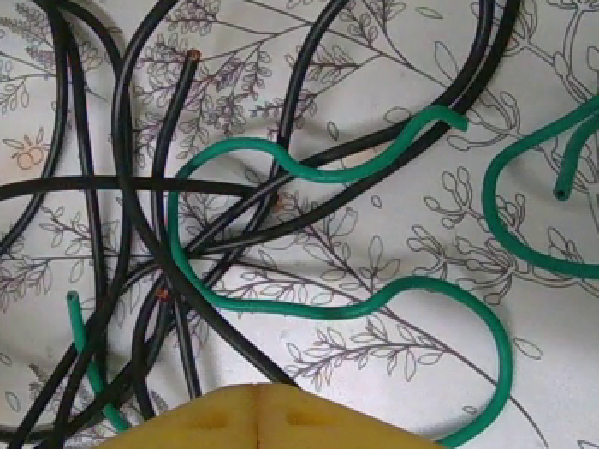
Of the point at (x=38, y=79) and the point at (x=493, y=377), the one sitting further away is the point at (x=38, y=79).
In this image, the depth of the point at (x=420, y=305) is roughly 16.5 cm.
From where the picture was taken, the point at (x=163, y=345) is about 17.9 cm away.
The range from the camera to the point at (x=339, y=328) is 16.9 cm.
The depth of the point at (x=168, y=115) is 17.0 cm.
